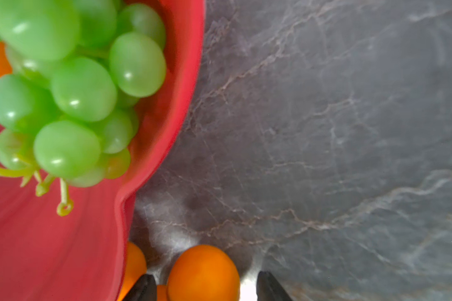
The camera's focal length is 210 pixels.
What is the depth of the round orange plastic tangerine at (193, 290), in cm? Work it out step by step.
Real size ≈ 3.1 cm
Edge pixels: (167, 290), (239, 290)
Size in pixels = 239 - 167 = 72 px
Depth = focal length * real size / size in pixels = 210 * 3.1 / 72 = 9.0 cm
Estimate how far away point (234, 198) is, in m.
0.102
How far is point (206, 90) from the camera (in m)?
0.102
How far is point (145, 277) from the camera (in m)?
0.088
